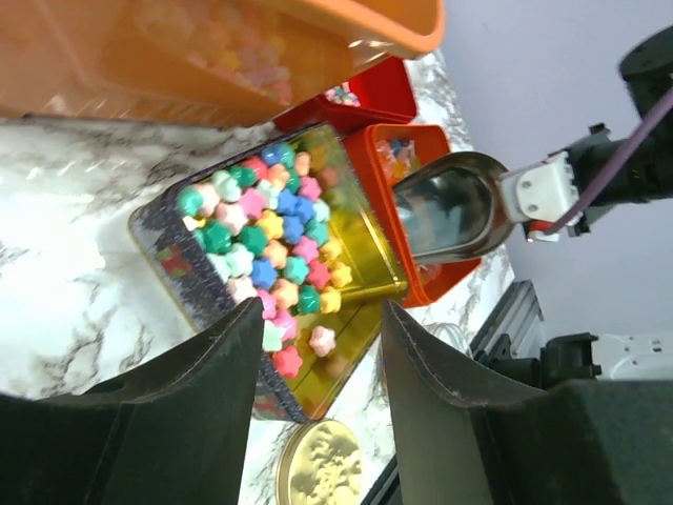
Can you see whether the spot at (42, 227) or the spot at (650, 326) is farther from the camera? Answer: The spot at (650, 326)
Depth to the spot at (366, 156), please. Answer: 38 cm
What's the camera's distance to the spot at (169, 168)? Answer: 28 cm
How far away from the viewer does the spot at (278, 67) sit? Answer: 21 cm
